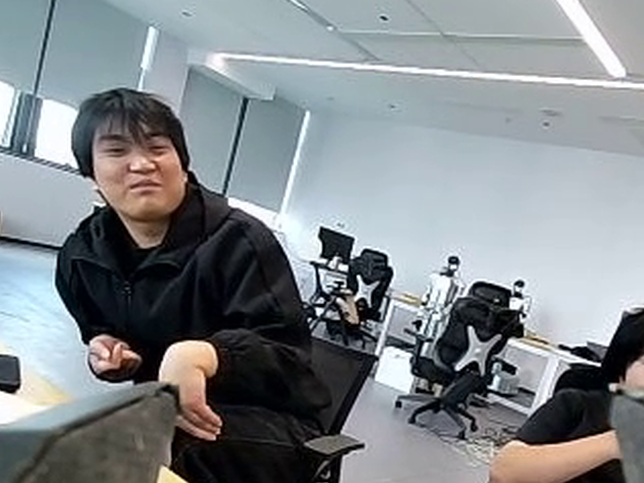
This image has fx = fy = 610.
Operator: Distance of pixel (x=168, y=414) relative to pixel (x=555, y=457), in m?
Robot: Approx. 1.132 metres
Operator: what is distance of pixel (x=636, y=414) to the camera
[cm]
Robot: Approx. 7.7 centimetres
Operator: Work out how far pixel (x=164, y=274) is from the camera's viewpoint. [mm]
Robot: Approx. 1158 millimetres
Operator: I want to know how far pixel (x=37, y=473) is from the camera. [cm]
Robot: Approx. 6.3 centimetres
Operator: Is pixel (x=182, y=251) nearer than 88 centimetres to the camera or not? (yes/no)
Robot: No
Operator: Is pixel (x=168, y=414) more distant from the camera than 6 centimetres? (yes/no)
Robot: Yes
